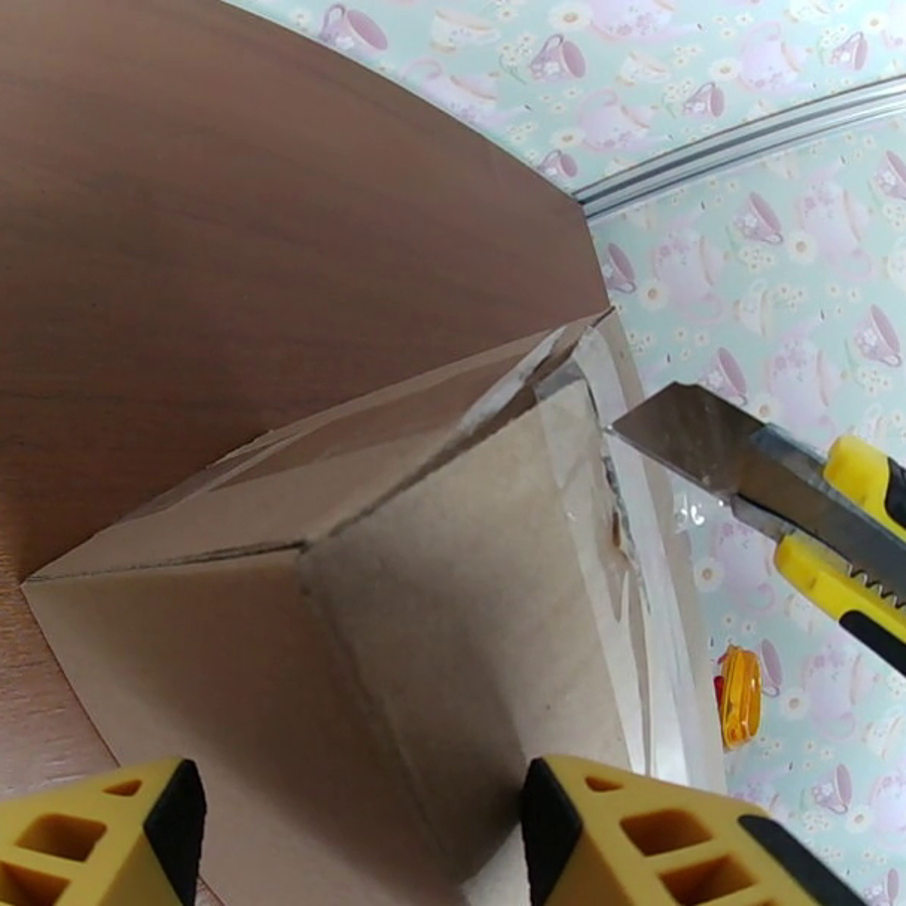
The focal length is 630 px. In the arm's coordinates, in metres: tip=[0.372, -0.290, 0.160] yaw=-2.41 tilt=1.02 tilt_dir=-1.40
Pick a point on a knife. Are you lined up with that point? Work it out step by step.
Knife: pixel (832, 507)
Spot straight below the gripper: (383, 777)
Gap right in the image: about 0.047 m
Gap up in the image: about 0.037 m
Image right, in the arm's axes = (cos(yaw), sin(yaw)) = (cos(-2.41), sin(-2.41)) = (-0.744, -0.668)
Image up, in the arm's axes = (-sin(yaw), cos(yaw)) = (0.668, -0.744)
Move = gap right * image right + gap up * image up = 0.047 * (-0.744, -0.668) + 0.037 * (0.668, -0.744) = (-0.010, -0.059) m
Goal = tip + move = (0.372, -0.290) + (-0.010, -0.059) = (0.362, -0.349) m
Distance to move = sqrt((-0.010)^2 + (-0.059)^2) = 0.060 m
Lined up (within 0.02 m)? 0.060 >= 0.02, so no
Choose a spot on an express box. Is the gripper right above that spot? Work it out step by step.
Express box: pixel (459, 626)
Spot straight below the gripper: (383, 777)
Gap right in the image: about 0.002 m
Gap up in the image: about 0.023 m
Image right, in the arm's axes = (cos(yaw), sin(yaw)) = (cos(-2.41), sin(-2.41)) = (-0.744, -0.668)
Image up, in the arm's axes = (-sin(yaw), cos(yaw)) = (0.668, -0.744)
Move = gap right * image right + gap up * image up = 0.002 * (-0.744, -0.668) + 0.023 * (0.668, -0.744) = (0.014, -0.018) m
Goal = tip + move = (0.372, -0.290) + (0.014, -0.018) = (0.386, -0.308) m
Distance to move = sqrt(0.014^2 + (-0.018)^2) = 0.023 m
Lined up (within 0.02 m)? 0.023 >= 0.02, so no
